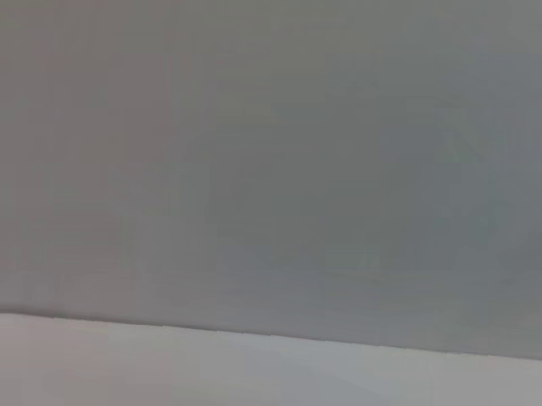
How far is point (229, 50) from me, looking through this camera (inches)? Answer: around 10.2 inches
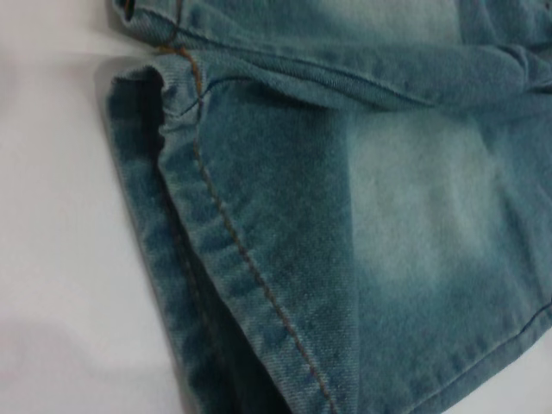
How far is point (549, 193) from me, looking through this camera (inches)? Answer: around 15.1 inches
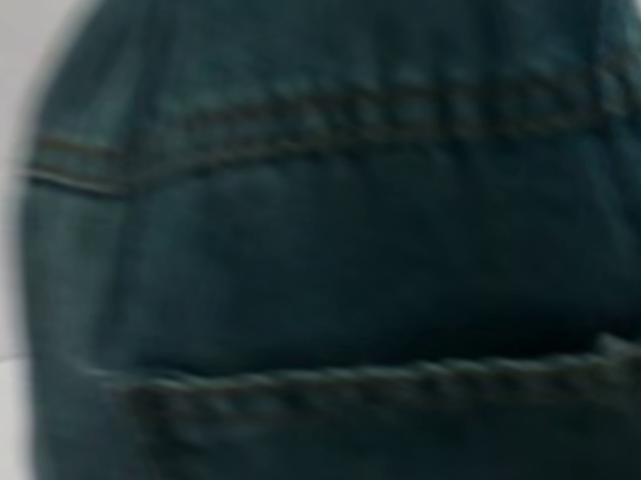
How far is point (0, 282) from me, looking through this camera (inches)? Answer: around 19.4 inches
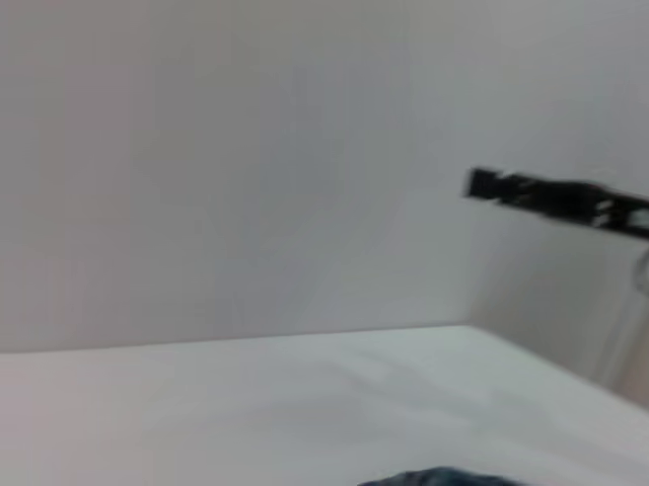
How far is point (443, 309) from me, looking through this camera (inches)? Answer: around 29.8 inches
